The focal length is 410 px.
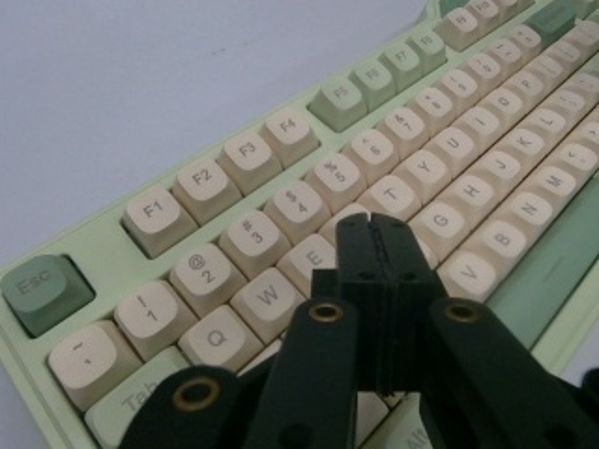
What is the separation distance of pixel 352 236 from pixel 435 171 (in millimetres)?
76

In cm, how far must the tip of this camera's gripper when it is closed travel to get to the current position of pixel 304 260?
2.2

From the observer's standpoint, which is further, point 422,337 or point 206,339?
point 206,339

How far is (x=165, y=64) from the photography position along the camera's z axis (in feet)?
0.77

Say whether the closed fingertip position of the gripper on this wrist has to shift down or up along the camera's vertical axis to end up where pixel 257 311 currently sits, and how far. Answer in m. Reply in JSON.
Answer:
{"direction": "down", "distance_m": 0.018}

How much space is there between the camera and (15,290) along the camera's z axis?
4.54 inches

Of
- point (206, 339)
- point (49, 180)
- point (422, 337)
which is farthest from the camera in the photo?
point (49, 180)

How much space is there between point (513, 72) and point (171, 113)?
6.65 inches

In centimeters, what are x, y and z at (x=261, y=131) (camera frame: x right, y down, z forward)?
(-1.4, -3.4, 15.3)

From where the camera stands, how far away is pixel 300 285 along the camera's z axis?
12.5 cm

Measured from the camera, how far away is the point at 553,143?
0.531 feet

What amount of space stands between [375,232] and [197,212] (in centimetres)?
7.0

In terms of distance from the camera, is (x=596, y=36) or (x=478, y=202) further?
(x=596, y=36)

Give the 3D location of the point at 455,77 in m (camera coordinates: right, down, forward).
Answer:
(0.068, -0.064, 0.173)

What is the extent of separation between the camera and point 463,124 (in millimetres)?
162

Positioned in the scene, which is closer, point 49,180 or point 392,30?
point 49,180

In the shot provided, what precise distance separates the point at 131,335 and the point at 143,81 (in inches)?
6.35

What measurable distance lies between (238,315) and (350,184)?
0.190 feet

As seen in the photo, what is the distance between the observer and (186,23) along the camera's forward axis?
0.845 ft

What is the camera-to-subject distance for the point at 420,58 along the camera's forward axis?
0.596 ft

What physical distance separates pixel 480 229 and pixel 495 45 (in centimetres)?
10.2

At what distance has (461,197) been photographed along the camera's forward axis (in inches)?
5.58

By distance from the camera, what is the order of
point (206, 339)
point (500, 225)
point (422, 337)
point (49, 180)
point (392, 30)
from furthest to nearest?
point (392, 30), point (49, 180), point (500, 225), point (206, 339), point (422, 337)

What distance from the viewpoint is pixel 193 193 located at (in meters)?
0.14

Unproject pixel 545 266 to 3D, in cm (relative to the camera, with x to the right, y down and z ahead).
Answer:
(8.1, 1.4, 12.8)

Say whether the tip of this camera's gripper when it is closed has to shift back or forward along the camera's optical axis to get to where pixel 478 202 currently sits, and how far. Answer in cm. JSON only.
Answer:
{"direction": "forward", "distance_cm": 2.7}

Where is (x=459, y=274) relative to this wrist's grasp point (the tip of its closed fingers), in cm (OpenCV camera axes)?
(3.4, 0.8, 1.3)
